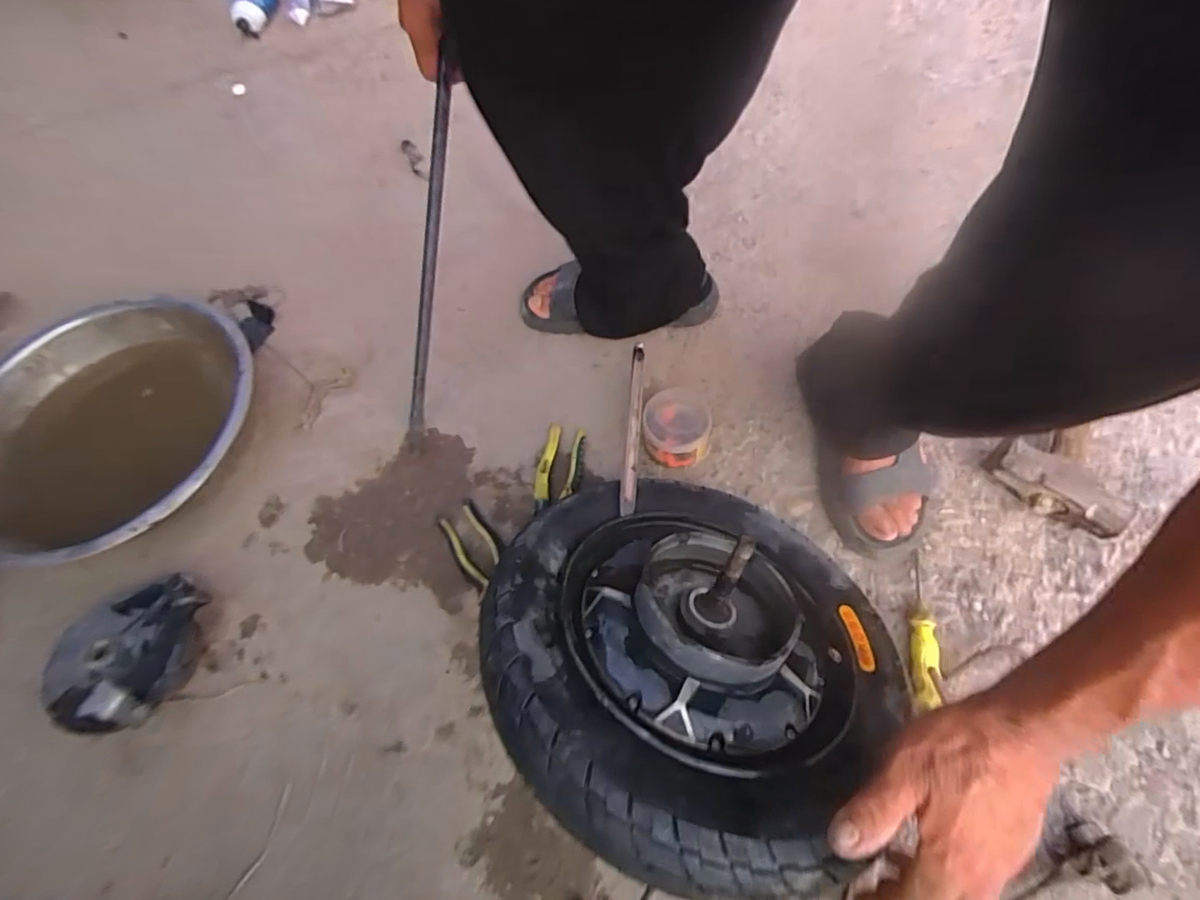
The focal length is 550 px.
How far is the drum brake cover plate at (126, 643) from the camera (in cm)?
60.6
